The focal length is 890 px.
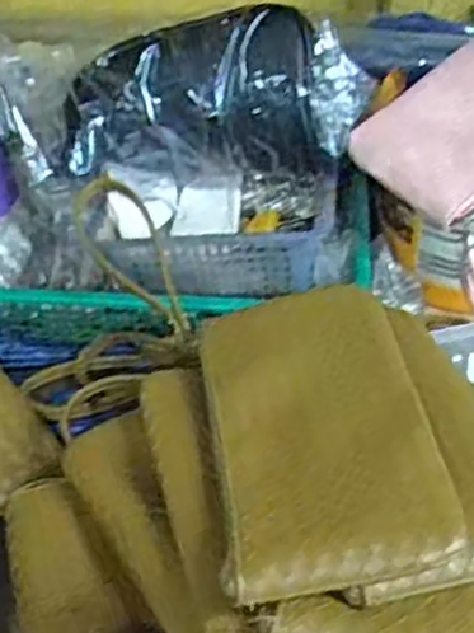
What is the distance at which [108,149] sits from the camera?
66.1 cm

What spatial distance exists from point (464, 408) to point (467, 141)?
0.239 metres

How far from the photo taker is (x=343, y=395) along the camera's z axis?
1.559 feet

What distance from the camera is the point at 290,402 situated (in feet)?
1.569

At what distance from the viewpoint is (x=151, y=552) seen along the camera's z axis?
0.462 metres

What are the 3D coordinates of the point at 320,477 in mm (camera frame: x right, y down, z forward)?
(41, 79, 433)

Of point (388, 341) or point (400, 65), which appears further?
point (400, 65)

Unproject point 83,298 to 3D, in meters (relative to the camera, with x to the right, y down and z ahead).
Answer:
(-0.115, -0.013, 0.680)

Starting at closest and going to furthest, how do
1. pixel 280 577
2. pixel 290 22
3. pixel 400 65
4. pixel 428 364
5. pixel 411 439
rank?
pixel 280 577
pixel 411 439
pixel 428 364
pixel 290 22
pixel 400 65

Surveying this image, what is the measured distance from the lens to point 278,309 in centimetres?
52.1

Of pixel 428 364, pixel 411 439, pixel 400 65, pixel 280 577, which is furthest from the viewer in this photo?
pixel 400 65

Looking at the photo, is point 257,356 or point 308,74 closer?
point 257,356

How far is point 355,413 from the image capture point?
46.6cm

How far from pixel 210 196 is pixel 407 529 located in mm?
363

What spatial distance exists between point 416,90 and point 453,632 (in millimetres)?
419

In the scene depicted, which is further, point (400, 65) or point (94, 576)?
point (400, 65)

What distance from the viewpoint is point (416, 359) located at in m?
0.498

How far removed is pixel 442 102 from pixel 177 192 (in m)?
0.212

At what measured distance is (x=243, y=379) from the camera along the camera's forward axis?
0.493m

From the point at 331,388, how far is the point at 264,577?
13.1 cm

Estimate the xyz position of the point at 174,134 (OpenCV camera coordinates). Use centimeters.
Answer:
(-4.4, -13.1, 65.1)

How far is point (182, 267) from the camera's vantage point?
25.06 inches

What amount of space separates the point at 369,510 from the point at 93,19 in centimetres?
61.2
